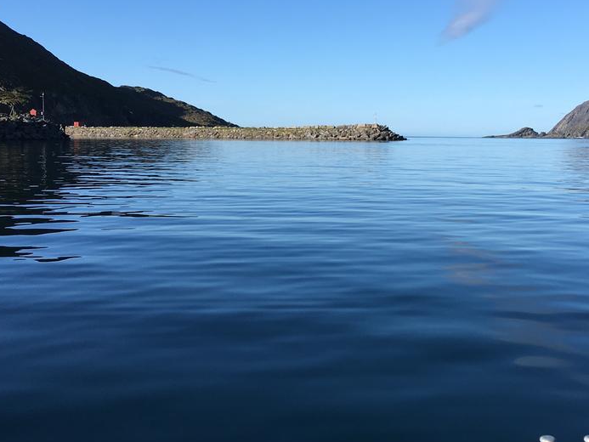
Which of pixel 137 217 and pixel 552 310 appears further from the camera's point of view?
pixel 137 217

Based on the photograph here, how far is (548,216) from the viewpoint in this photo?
2091cm

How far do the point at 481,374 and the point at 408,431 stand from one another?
5.72 feet

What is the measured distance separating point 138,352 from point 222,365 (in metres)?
1.26

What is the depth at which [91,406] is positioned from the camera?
684 cm

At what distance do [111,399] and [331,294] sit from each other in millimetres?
4714

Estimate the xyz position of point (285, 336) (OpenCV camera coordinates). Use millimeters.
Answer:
(-107, 1557, 8850)

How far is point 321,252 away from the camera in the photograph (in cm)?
1483

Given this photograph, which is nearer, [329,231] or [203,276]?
[203,276]

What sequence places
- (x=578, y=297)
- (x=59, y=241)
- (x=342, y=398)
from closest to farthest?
1. (x=342, y=398)
2. (x=578, y=297)
3. (x=59, y=241)

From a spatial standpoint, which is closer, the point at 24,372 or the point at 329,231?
the point at 24,372

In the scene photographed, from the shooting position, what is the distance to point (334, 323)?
9342 mm

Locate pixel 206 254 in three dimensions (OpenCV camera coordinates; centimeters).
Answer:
(-193, 75, 1481)

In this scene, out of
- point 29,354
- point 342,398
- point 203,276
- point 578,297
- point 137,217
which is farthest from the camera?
point 137,217

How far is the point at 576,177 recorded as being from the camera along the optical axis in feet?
135

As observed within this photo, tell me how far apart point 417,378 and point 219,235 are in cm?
1085

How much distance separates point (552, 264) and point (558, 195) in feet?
53.4

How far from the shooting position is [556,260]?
13.7 metres

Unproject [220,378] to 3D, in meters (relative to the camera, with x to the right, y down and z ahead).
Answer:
(-0.80, 1.76, 7.41)

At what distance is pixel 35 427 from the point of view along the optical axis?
253 inches

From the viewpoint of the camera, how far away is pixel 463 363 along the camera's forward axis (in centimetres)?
764

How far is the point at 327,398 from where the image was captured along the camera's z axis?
6759mm

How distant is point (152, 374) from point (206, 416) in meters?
1.40
